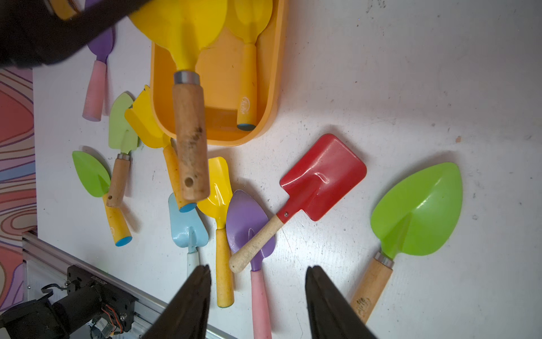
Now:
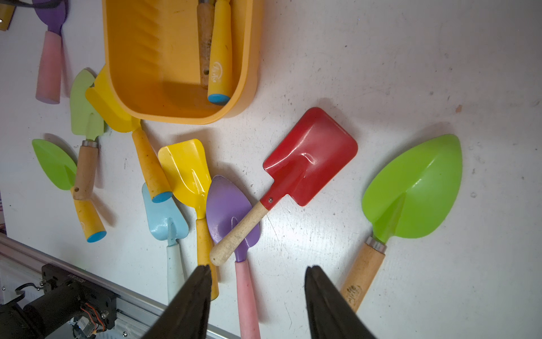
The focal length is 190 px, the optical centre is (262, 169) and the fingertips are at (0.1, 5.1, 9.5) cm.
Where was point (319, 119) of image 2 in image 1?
[332, 144]
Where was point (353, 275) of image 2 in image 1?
[362, 288]
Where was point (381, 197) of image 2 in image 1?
[388, 216]
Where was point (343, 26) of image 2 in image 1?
[354, 65]
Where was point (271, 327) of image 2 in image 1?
[283, 336]
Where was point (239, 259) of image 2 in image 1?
[255, 268]
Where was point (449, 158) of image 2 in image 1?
[451, 183]
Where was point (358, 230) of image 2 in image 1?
[367, 245]
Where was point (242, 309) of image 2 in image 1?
[256, 317]
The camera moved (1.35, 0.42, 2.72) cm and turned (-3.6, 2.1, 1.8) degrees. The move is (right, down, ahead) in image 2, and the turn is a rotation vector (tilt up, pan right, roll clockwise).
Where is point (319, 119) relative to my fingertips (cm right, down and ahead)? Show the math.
In image 1: (332, 144)
Lens distortion: small, but non-square pixels can throw off triangulation
Estimated depth: about 19.6 cm
Right of the camera: about 5.9 cm
Down from the camera: about -4.8 cm
From the fingertips = (right, down, depth) - fingertips = (5.9, -4.8, 19.6) - (0.1, 5.1, 9.5) = (5.8, -9.9, 10.1) cm
Between the fingers? no
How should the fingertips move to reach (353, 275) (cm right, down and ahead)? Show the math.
In image 1: (362, 288)
Lens distortion: small
Without the rotation = (362, 288) rotated by (3.6, -2.1, -1.8) degrees = (353, 267)
Shift in y = 267 - 275 = -8 px, too small to triangulate
Estimated depth: about 20.4 cm
Right of the camera: about 9.8 cm
Down from the camera: about 10.7 cm
From the fingertips = (right, down, depth) - fingertips = (9.8, 10.7, 20.4) - (0.1, 5.1, 9.5) = (9.7, 5.6, 10.9) cm
Between the fingers? no
